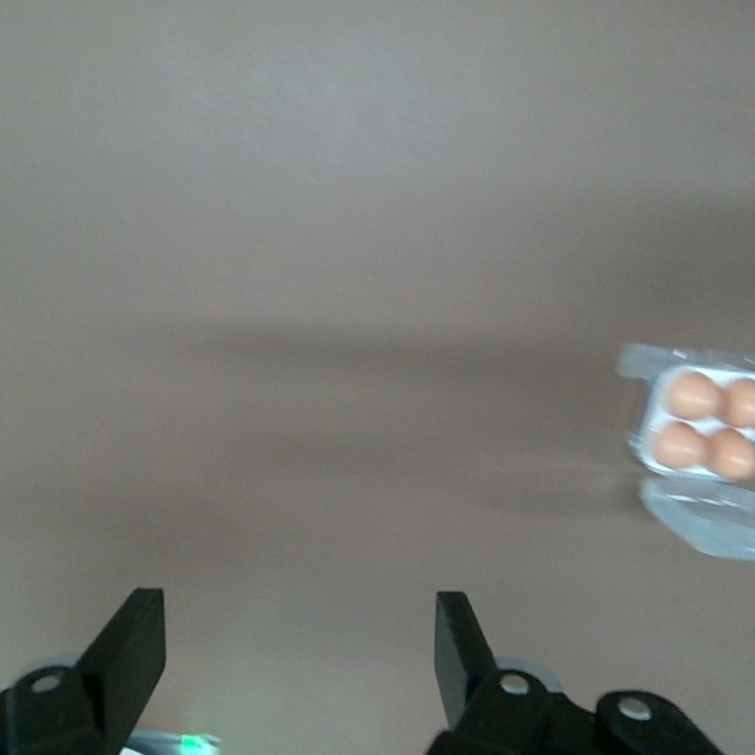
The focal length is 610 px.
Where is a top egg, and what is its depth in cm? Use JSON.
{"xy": [691, 394], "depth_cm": 50.4}
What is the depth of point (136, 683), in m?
0.136
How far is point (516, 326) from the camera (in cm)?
52.4
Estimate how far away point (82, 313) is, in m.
0.513
